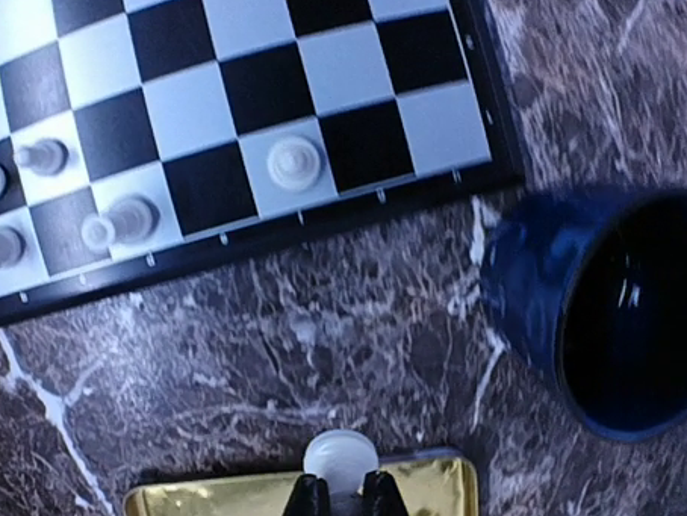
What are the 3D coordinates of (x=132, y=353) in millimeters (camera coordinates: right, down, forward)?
(-96, 44, 221)

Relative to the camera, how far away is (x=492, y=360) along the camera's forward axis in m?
0.236

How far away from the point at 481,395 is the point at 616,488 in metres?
0.121

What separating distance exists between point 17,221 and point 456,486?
0.792 ft

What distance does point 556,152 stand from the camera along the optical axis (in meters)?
0.221

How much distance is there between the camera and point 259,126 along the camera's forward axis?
192mm

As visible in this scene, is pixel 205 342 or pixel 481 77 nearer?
pixel 481 77

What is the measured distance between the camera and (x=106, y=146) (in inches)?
7.38

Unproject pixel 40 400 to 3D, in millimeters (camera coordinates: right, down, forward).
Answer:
(-150, 72, 221)

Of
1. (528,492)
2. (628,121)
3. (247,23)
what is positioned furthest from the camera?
(528,492)

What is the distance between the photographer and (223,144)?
19.2cm

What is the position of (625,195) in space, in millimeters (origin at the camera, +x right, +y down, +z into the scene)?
(90, -19, 147)

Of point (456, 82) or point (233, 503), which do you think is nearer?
point (456, 82)

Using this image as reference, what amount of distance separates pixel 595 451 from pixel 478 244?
143mm

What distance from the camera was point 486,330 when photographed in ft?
0.765

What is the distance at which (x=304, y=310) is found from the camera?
8.82 inches

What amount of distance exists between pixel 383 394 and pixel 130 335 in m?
0.118

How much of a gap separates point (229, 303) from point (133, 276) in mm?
43

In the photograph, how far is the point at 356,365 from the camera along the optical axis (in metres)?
0.230

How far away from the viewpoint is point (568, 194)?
0.187 metres

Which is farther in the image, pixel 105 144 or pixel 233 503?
pixel 233 503

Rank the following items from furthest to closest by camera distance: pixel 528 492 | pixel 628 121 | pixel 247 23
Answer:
pixel 528 492, pixel 628 121, pixel 247 23

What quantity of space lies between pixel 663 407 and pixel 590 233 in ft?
0.264
